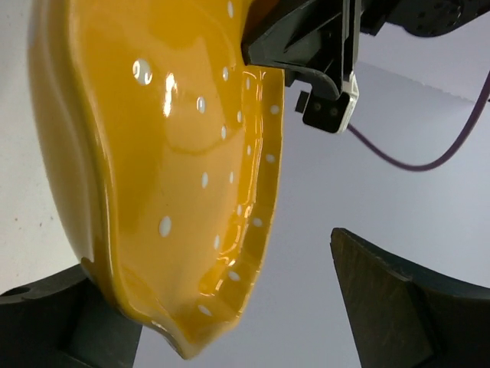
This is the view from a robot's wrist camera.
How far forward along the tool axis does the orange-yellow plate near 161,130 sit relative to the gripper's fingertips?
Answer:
0.006 metres.
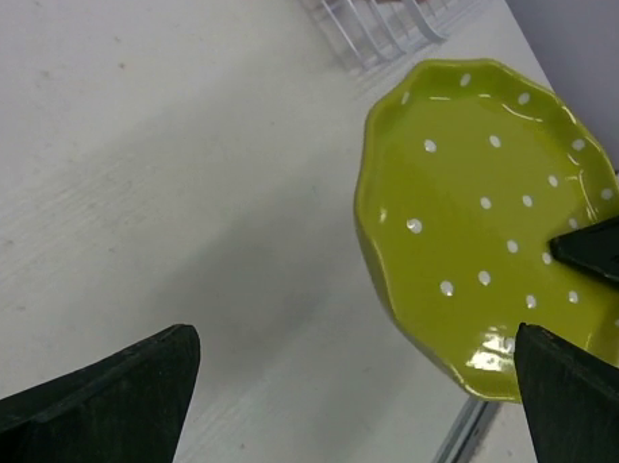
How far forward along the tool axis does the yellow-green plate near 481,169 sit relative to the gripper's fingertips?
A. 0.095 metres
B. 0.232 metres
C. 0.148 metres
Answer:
C. 0.148 metres
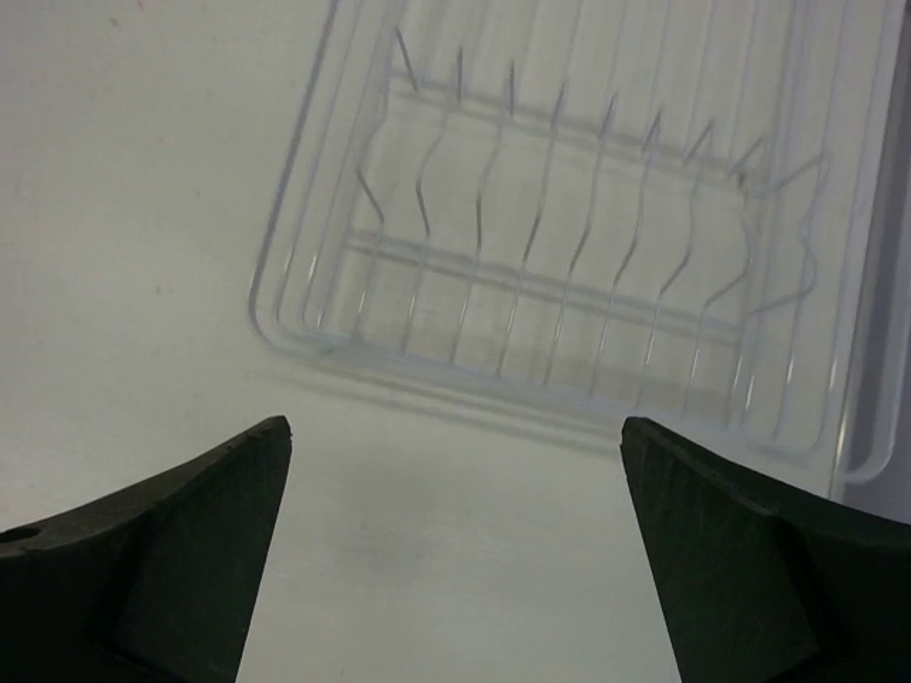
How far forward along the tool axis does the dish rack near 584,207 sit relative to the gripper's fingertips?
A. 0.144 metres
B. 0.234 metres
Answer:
B. 0.234 metres
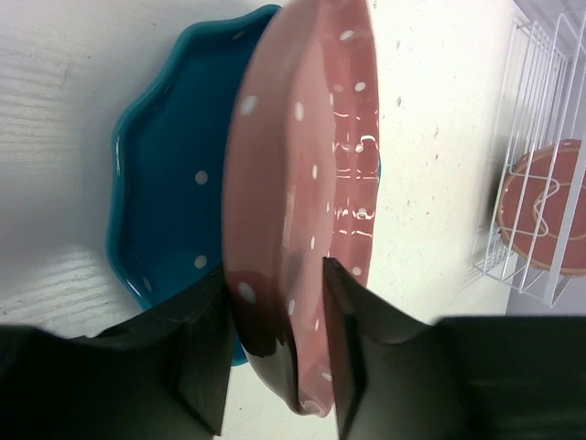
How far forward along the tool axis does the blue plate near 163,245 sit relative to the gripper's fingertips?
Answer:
0.018 metres.
